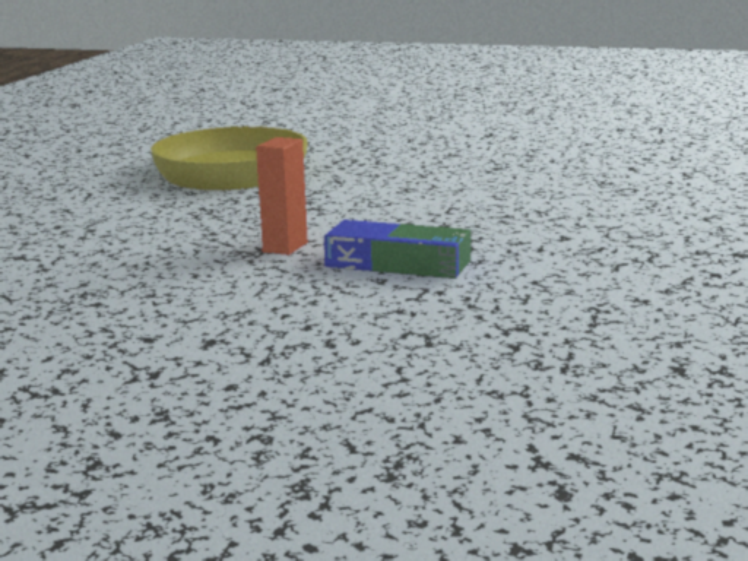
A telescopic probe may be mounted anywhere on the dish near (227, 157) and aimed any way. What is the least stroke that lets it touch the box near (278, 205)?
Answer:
0.12 m
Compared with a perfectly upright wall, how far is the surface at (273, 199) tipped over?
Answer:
0 degrees
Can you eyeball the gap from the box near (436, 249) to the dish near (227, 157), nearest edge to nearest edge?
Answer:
0.16 m
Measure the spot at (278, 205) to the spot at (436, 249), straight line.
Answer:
0.11 m
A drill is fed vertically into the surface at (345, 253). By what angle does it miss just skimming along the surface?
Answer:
0 degrees
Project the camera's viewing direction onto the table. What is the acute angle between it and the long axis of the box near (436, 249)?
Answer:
70 degrees
